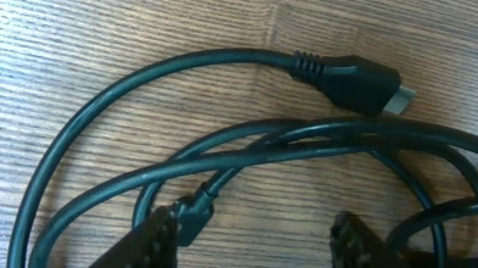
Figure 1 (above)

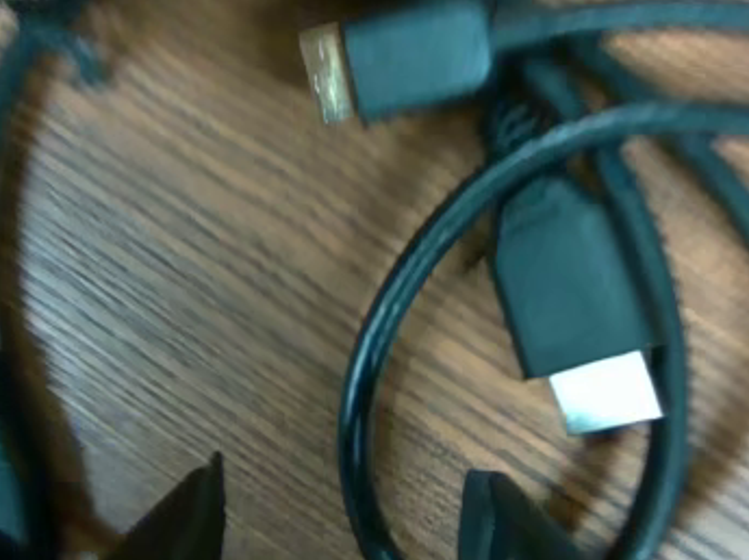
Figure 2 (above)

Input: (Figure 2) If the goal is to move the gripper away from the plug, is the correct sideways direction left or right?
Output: left
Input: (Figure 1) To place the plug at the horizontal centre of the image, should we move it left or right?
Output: left
